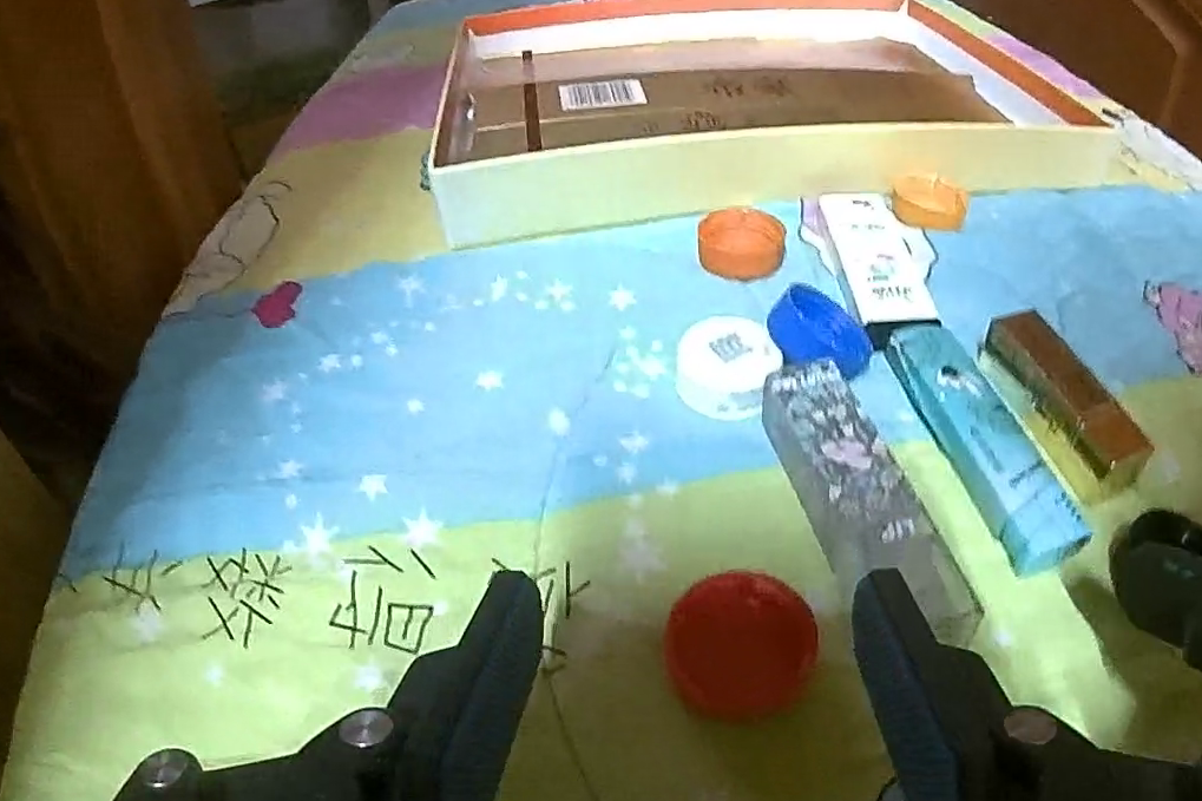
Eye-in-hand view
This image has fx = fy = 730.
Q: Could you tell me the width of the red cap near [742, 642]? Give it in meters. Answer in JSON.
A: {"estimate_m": 0.032}
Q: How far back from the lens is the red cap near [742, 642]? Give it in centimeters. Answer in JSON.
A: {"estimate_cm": 14.0}
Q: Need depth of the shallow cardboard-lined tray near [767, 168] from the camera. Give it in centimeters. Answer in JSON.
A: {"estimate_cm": 25.9}
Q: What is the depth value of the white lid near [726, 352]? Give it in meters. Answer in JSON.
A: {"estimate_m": 0.197}
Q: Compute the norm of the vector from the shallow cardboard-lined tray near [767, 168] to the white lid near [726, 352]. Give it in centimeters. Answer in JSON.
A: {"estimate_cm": 9.7}
